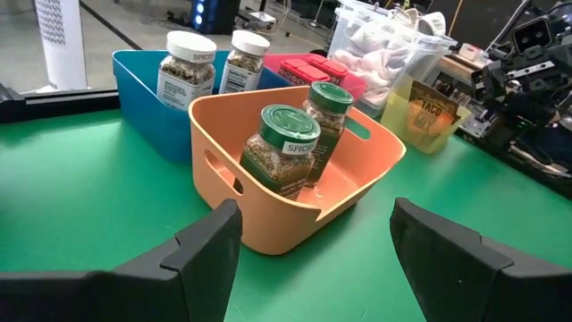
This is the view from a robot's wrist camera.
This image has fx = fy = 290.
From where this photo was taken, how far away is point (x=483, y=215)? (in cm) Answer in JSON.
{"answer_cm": 39.8}

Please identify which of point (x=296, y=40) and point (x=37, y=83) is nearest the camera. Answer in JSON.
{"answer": "point (x=37, y=83)"}

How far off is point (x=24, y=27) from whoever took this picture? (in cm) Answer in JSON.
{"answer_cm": 218.6}

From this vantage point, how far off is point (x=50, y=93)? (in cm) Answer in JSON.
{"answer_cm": 28.8}

